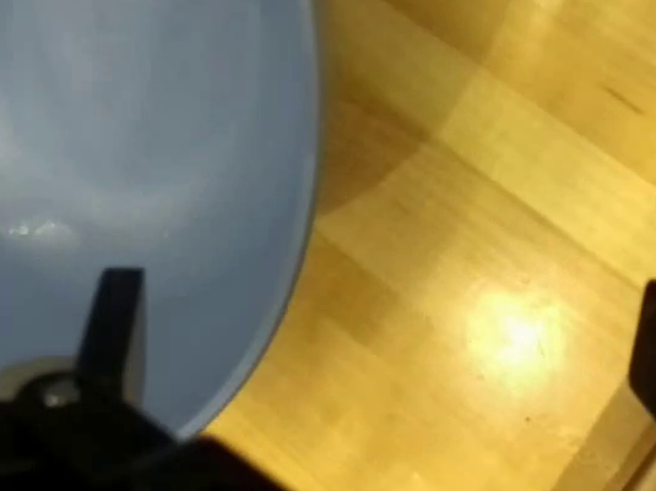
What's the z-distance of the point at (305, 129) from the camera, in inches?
The point at (305, 129) sits about 7.5 inches away.
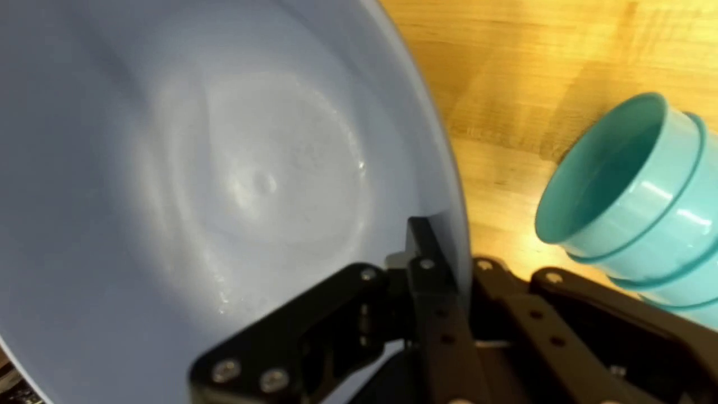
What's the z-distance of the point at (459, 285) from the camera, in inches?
The point at (459, 285) sits about 4.7 inches away.
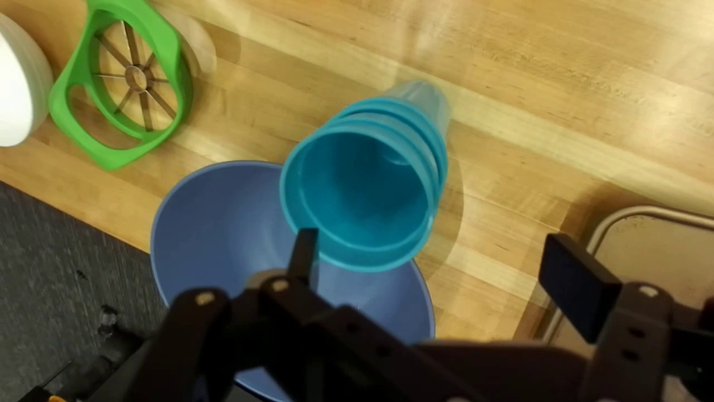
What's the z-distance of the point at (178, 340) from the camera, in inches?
The point at (178, 340) sits about 3.6 inches away.
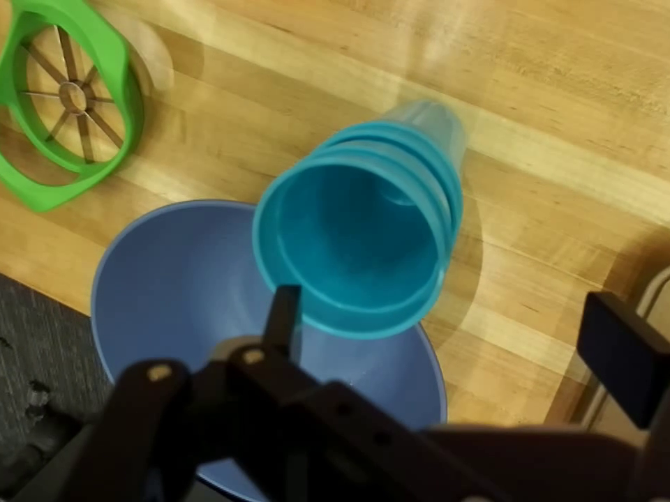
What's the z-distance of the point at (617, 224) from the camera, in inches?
The point at (617, 224) sits about 12.7 inches away.
